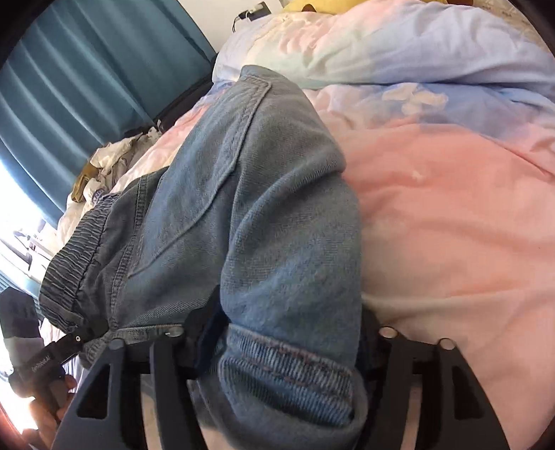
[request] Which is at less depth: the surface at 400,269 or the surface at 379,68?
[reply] The surface at 400,269.
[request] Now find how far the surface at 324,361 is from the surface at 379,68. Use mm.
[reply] 270 mm.
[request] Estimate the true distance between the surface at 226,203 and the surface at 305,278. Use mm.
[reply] 58 mm.
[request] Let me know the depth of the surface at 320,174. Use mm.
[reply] 92 mm.
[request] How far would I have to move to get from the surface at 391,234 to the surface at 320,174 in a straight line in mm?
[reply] 56 mm.
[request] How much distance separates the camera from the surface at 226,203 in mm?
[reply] 108 mm.
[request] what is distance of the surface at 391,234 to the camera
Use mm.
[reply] 110 mm.
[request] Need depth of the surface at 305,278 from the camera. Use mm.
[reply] 73 mm.
